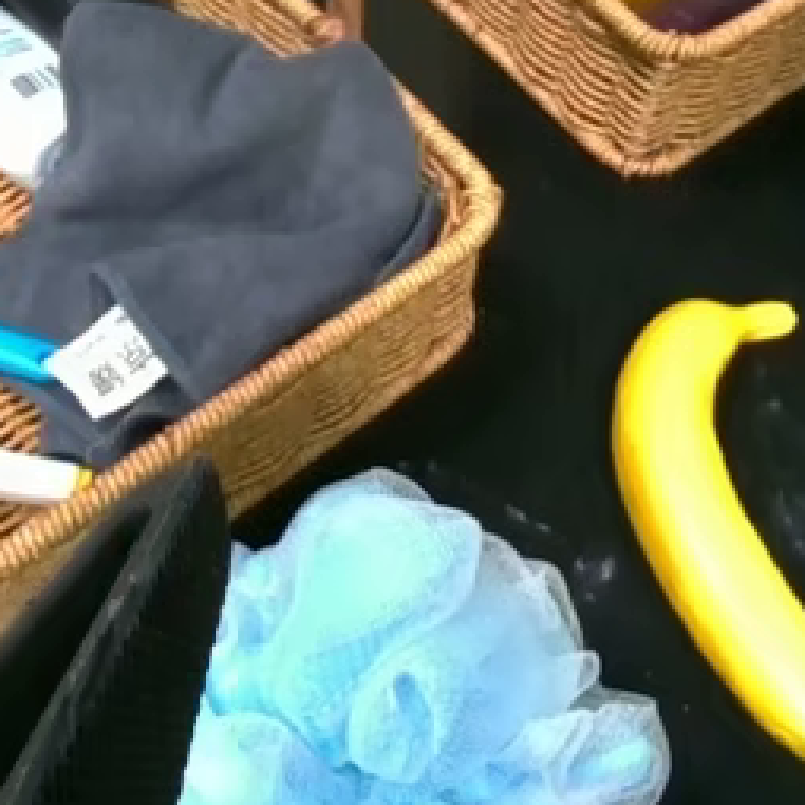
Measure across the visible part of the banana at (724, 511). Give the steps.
True size ≈ 15.4 cm
Opposite edges: (689, 301), (759, 720)
Apparent size = √((759 - 689)² + (720 - 301)²) = 425 px
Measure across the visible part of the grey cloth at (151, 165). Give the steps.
True size ≈ 12.1 cm
Opposite edges: (63, 33), (274, 350)
Apparent size = √((274 - 63)² + (350 - 33)²) = 381 px
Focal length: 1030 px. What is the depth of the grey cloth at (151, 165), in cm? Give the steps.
Distance = focal length · true size / apparent size = 1030 · 12.1 / 381 = 32.7 cm
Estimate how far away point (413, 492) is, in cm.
25.0
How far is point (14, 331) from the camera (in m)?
0.346
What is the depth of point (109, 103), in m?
0.325
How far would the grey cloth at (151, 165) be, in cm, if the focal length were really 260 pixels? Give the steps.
Distance = focal length · true size / apparent size = 260 · 12.1 / 381 = 8.3 cm
